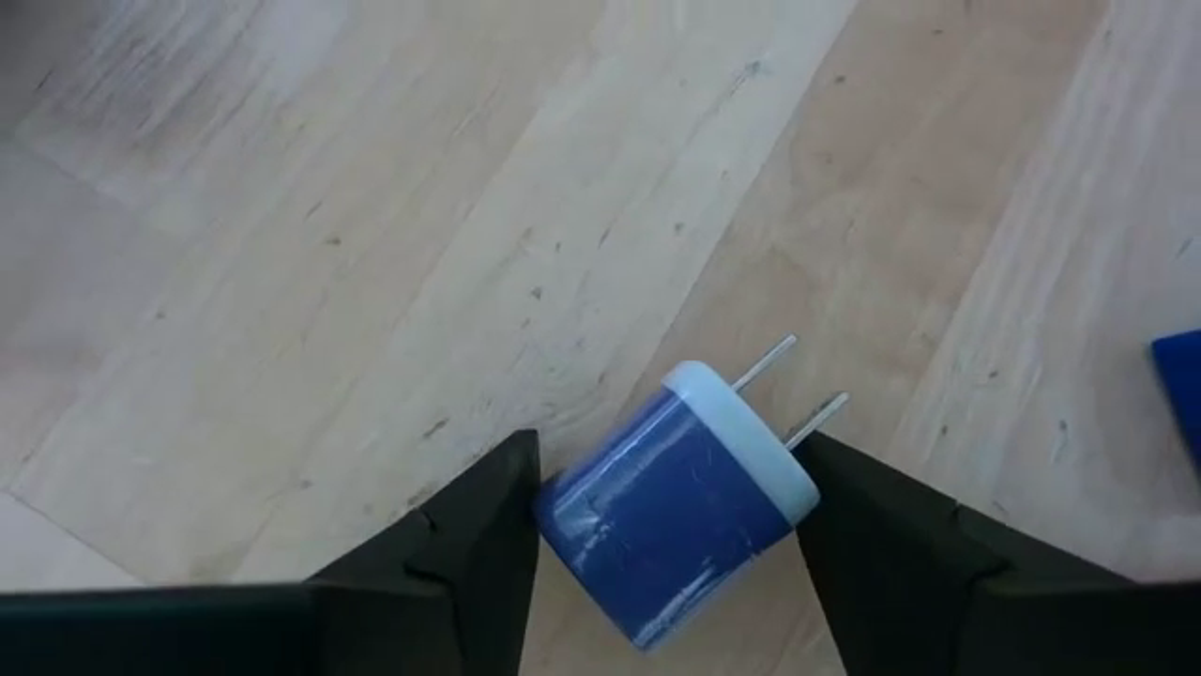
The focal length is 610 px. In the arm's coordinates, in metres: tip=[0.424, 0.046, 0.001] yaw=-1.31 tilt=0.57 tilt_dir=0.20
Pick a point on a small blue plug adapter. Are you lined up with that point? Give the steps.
Small blue plug adapter: pixel (661, 507)
Spot straight below the gripper: (661, 450)
Error right in the picture ≈ -0.004 m
Error up in the picture ≈ -0.009 m
Picture right, in the arm's axes = (cos(yaw), sin(yaw)) = (cos(-1.31), sin(-1.31)) = (0.258, -0.966)
Picture up, in the arm's axes = (-sin(yaw), cos(yaw)) = (0.966, 0.258)
Move = error right × picture right + error up × picture up = -0.004 × (0.258, -0.966) + (-0.009) × (0.966, 0.258) = (-0.010, 0.002) m
Target = tip + move = (0.424, 0.046) + (-0.010, 0.002) = (0.414, 0.048) m
Distance to move = √((-0.010)² + 0.002²) = 0.010 m
Lined up (within 0.02 m)? 0.010 < 0.02, so yes
